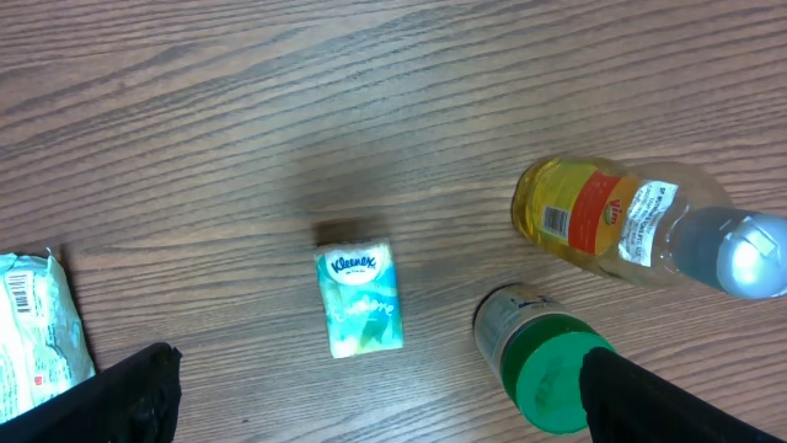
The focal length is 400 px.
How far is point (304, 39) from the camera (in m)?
0.260
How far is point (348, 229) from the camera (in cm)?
28.4
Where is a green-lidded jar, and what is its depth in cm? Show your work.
Pixel: (534, 340)
Opposite edges: (509, 396), (570, 315)
Size in pixels = √((570 - 509)² + (396 - 315)²) = 101 px
Physical size ≈ 6.0 cm
Depth = focal length · physical size / size in pixels = 400 · 6.0 / 101 = 23.8 cm
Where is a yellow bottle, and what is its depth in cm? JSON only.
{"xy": [643, 222], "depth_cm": 16.9}
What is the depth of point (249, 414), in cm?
30.1
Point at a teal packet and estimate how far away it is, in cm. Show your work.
Pixel: (357, 268)
Opposite edges: (351, 244), (369, 351)
Size in pixels = √((369 - 351)² + (351 - 244)²) = 109 px
Physical size ≈ 7.5 cm
Depth = focal length · physical size / size in pixels = 400 · 7.5 / 109 = 27.5 cm
